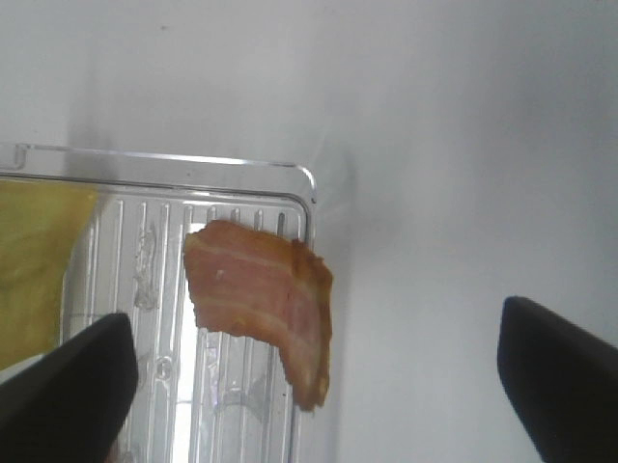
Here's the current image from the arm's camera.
Q1. 400 millimetres — is the point at (301,239) closer than that to the camera?
A1. Yep.

Q2. Compute the depth of the point at (543,40) in camera coordinates.
A2. Relative to the camera, the point at (543,40) sits at a depth of 212 millimetres.

Q3. Estimate how far from the lens the point at (174,448) is.
A3. The z-distance from the camera to the point at (174,448) is 231 millimetres.

Q4. i need the depth for the point at (389,199)
A4. The camera's distance to the point at (389,199) comes out to 219 millimetres.

Q5. How far into the scene is the point at (159,319), counting from the camera?
A5. The camera's distance to the point at (159,319) comes out to 229 millimetres.

